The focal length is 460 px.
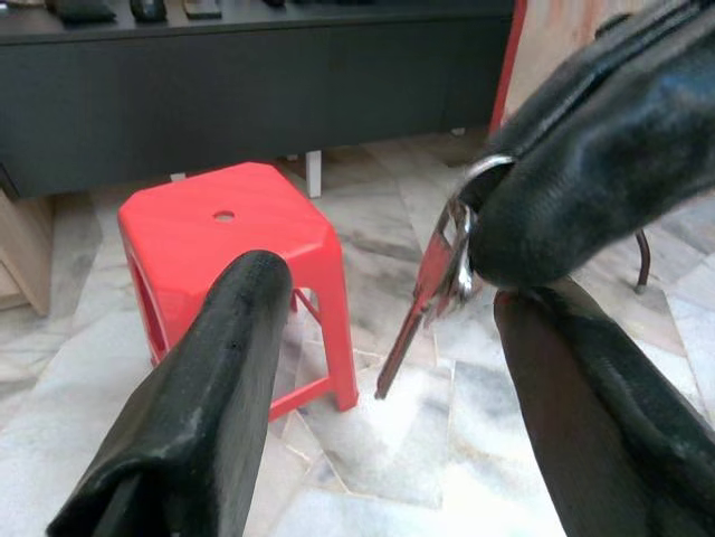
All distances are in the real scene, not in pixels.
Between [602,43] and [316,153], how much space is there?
130.3 cm

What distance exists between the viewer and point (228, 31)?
964 mm

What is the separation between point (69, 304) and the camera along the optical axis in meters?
1.110

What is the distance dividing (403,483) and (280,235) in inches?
20.29

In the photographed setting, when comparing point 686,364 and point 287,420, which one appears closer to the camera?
point 287,420

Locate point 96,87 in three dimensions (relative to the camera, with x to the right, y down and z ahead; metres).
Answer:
(-0.549, -0.371, 0.927)

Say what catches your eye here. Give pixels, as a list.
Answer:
- keys (431,293)

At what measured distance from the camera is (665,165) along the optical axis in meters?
0.062

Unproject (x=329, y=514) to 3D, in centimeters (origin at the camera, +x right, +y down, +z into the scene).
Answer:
(-5.6, 43.5, 78.7)

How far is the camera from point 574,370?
2.67 inches

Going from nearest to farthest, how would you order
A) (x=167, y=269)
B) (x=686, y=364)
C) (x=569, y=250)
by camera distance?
(x=569, y=250) < (x=167, y=269) < (x=686, y=364)

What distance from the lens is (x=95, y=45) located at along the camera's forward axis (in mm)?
888

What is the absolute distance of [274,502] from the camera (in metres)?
0.797

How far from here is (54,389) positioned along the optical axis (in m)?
0.940

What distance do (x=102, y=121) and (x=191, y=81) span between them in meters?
0.210

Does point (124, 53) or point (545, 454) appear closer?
point (545, 454)

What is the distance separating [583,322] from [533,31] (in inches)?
25.58

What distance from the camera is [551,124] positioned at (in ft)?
0.228
